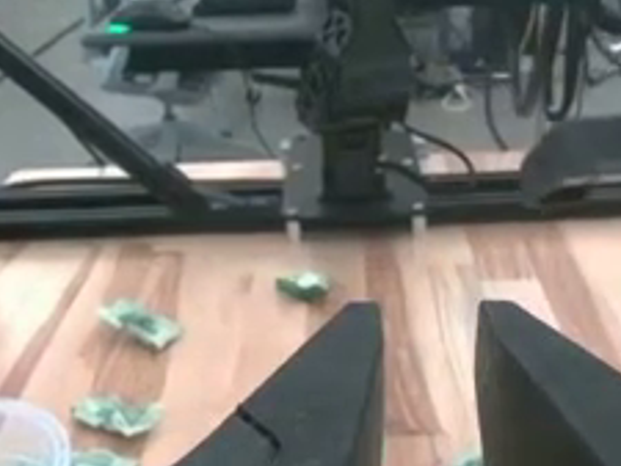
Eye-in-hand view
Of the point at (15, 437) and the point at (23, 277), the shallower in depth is the point at (15, 437).
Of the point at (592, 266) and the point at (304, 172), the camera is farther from the point at (304, 172).
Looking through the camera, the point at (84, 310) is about 687 mm away.
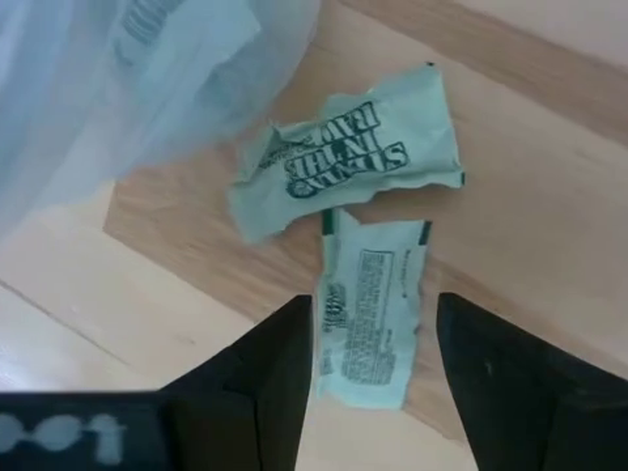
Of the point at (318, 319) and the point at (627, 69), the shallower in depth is the point at (627, 69).
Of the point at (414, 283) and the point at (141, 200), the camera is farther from the point at (141, 200).
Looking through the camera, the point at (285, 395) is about 73 mm away.
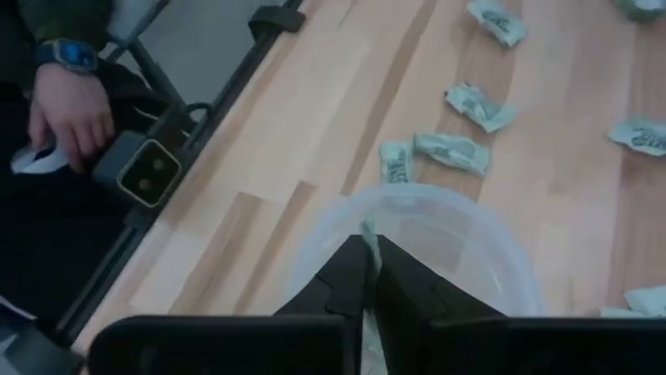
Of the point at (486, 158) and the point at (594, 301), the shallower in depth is the point at (594, 301).
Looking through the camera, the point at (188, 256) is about 261 mm away.
